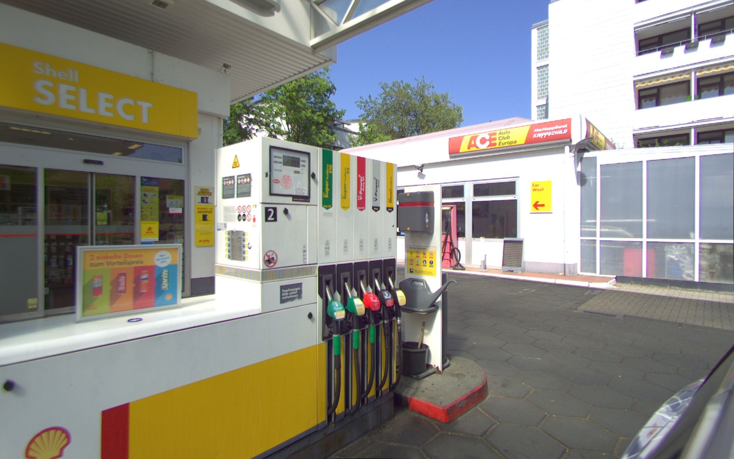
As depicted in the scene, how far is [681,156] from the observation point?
9.48 m

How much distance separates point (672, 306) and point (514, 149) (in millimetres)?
5932

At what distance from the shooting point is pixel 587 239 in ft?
35.6

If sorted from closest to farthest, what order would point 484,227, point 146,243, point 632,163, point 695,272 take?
point 146,243, point 695,272, point 632,163, point 484,227

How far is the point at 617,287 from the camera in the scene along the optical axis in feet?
29.9

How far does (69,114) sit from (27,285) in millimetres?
2438

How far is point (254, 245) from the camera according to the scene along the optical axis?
2.13 meters

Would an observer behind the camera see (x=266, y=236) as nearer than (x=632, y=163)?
Yes

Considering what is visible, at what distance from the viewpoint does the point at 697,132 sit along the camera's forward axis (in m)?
18.0

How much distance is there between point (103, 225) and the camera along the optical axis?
6176 millimetres

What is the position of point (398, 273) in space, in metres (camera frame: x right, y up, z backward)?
(1.13, -1.45, -11.86)

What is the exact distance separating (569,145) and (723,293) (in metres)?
4.80

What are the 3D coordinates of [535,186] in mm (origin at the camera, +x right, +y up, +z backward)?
(5226, 1117, -11468)

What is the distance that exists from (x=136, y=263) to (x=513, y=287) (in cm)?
896

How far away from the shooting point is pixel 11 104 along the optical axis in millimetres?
5059

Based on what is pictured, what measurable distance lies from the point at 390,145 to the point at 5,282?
39.0 ft

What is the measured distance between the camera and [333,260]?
1585 centimetres

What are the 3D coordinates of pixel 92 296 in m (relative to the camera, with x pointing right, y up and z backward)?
(-5.10, -1.30, -7.18)

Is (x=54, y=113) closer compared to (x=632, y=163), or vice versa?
(x=54, y=113)

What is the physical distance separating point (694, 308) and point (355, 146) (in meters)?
15.2

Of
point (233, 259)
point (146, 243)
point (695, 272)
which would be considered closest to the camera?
point (146, 243)

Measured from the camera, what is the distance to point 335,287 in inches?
365

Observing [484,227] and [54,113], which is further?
[484,227]
